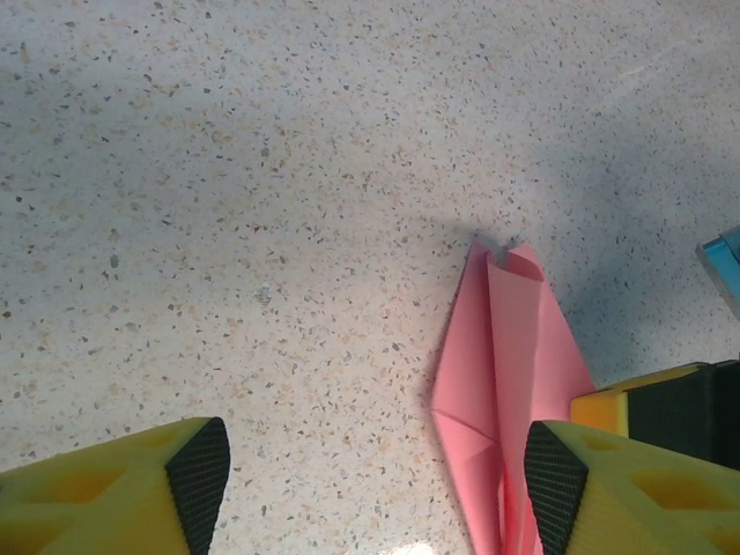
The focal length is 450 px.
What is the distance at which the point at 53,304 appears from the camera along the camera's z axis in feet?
0.577

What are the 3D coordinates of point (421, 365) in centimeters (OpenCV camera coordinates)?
(2.7, 4.7, 23.9)

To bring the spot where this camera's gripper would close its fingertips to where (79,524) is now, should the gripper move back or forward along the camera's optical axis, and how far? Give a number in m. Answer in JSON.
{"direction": "back", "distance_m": 0.039}

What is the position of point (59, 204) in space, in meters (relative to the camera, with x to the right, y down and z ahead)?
(-0.127, -0.030, 0.182)

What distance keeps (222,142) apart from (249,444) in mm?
140

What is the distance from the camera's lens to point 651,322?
0.322 metres

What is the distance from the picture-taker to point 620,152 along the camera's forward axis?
1.110 ft

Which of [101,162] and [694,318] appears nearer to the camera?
[101,162]

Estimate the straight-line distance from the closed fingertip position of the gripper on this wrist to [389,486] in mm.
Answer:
146

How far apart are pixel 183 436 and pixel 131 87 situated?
183 millimetres

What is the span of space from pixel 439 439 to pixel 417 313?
0.220 ft

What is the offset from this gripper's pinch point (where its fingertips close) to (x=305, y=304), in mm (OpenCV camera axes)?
(-32, -21, 126)

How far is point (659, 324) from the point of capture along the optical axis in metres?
0.326

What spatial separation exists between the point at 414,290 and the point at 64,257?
162mm

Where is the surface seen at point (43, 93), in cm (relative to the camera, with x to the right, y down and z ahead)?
(-13.7, -7.7, 18.6)

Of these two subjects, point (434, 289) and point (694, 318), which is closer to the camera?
point (434, 289)

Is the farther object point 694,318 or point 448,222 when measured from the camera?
point 694,318

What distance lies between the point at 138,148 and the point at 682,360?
37.9 centimetres

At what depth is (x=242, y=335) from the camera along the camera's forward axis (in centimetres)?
20.4

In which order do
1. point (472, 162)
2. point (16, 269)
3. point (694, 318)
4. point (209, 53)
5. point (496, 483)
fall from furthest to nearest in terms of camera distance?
point (694, 318) > point (472, 162) > point (496, 483) > point (209, 53) > point (16, 269)

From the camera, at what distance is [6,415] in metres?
0.165

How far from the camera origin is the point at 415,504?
225mm

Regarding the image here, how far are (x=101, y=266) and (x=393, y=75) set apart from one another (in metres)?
0.185

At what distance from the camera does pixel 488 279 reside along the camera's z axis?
265mm

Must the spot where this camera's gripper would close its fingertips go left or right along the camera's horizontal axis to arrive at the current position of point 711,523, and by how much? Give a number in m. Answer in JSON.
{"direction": "right", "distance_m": 0.041}

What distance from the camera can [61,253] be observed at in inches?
7.08

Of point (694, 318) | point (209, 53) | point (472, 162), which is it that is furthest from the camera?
point (694, 318)
